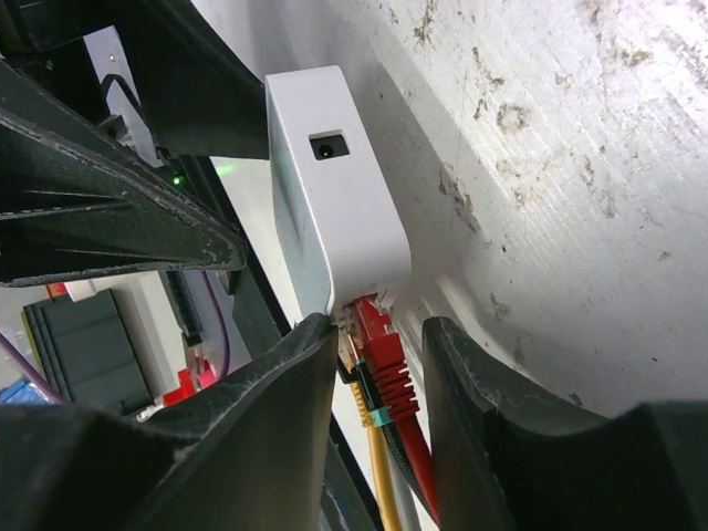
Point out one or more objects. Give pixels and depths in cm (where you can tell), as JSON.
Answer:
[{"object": "small round socket", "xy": [326, 148], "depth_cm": 13.6}, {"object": "red plug", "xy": [385, 354], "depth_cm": 13.3}, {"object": "yellow cable", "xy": [383, 483]}]

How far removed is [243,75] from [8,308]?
2568mm

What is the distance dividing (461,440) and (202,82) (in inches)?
6.74

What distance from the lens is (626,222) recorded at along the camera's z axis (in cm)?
9.6

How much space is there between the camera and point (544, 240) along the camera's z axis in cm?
11.7

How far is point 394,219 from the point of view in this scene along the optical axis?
0.415ft

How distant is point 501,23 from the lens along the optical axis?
4.21 inches

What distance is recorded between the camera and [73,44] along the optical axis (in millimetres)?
188

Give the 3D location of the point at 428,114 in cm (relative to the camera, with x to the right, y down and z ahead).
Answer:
(2.2, -4.5, 14.0)

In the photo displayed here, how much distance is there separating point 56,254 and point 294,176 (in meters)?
0.084

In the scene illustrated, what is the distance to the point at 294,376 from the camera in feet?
0.313

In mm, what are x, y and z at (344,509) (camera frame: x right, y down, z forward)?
(-7, 197, 387)

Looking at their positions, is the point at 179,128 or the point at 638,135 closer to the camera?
the point at 638,135

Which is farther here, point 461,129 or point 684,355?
point 461,129

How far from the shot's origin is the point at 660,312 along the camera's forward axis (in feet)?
0.315

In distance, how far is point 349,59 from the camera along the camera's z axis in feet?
0.549

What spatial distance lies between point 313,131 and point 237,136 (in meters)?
0.084

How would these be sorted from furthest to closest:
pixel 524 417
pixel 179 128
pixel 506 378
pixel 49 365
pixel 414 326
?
pixel 49 365, pixel 179 128, pixel 414 326, pixel 506 378, pixel 524 417
